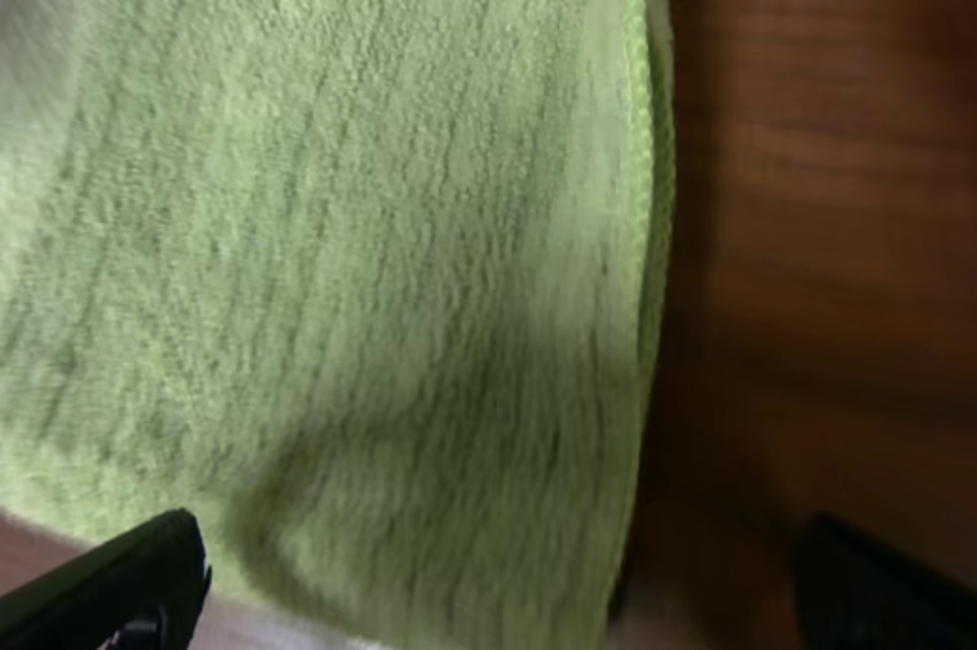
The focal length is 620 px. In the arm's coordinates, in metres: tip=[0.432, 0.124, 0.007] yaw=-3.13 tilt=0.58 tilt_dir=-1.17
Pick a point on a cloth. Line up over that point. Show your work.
Cloth: pixel (280, 220)
Where the gripper would land: (510, 542)
Error right in the image ≈ -0.046 m
Error up in the image ≈ 0.061 m
Image right, in the arm's axes = (cos(yaw), sin(yaw)) = (cos(-3.13), sin(-3.13)) = (-1.000, -0.012)
Image up, in the arm's axes = (-sin(yaw), cos(yaw)) = (0.012, -1.000)
Move = error right × image right + error up × image up = -0.046 × (-1.000, -0.012) + 0.061 × (0.012, -1.000) = (0.047, -0.060) m
Target = tip + move = (0.432, 0.124) + (0.047, -0.060) = (0.479, 0.064) m
Distance to move = √(0.047² + (-0.060)²) = 0.076 m
Lined up before moving (within 0.02 m)? 0.076 ≥ 0.02, so no
